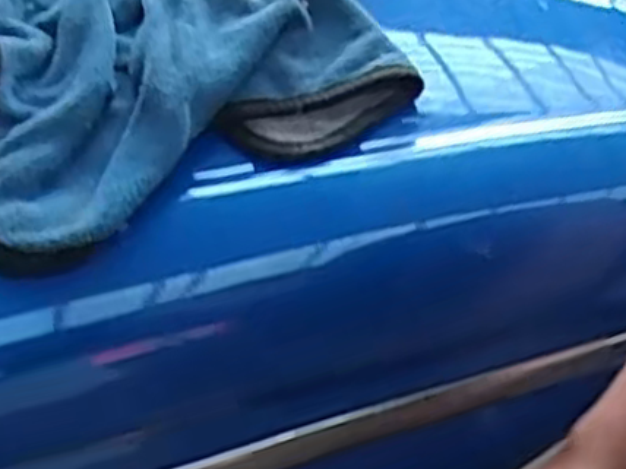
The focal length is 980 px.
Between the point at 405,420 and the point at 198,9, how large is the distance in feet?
0.730

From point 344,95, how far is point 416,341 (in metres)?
0.123

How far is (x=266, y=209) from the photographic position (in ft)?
1.523

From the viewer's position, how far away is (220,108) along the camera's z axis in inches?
17.79

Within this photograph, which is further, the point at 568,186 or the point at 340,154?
the point at 568,186

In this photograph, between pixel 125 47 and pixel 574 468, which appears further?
pixel 125 47

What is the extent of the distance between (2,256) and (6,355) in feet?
0.177

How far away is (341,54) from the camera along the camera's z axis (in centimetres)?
49.0

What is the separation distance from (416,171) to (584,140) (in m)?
0.104

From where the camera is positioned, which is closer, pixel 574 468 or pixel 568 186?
pixel 574 468

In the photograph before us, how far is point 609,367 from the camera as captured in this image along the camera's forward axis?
49.0 centimetres

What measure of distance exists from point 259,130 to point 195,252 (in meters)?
0.064

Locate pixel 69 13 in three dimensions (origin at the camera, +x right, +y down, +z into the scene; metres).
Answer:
(-0.119, -0.108, 0.477)

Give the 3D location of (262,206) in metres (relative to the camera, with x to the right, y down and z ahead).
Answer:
(-0.024, -0.013, 0.463)

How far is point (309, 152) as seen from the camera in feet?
1.492

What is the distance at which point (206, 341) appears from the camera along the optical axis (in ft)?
1.440

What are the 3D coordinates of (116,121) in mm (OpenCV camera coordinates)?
(-90, -51, 446)

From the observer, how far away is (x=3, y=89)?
446 millimetres

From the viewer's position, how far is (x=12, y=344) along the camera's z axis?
0.428 meters

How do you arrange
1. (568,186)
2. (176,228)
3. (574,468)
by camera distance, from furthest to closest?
(568,186)
(176,228)
(574,468)

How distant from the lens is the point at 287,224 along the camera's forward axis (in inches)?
18.43

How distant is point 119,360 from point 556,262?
0.724 feet

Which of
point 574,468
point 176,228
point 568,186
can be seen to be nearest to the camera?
point 574,468
